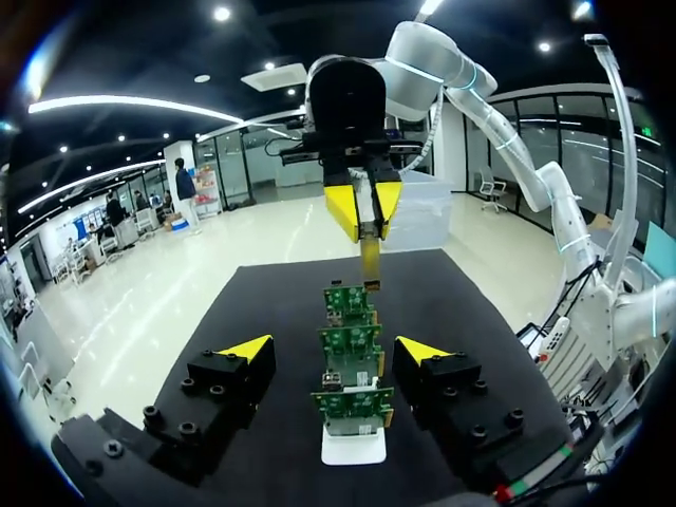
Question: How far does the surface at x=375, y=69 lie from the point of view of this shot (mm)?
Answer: roughly 134 millimetres

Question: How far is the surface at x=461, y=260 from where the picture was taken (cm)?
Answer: roughly 219.9 centimetres

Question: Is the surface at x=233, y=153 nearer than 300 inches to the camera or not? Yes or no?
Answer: yes

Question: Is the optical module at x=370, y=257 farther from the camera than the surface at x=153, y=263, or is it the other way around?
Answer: the surface at x=153, y=263

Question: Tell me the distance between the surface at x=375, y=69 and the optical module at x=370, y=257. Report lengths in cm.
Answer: roughly 16.0 centimetres

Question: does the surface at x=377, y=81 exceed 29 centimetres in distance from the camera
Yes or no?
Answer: no

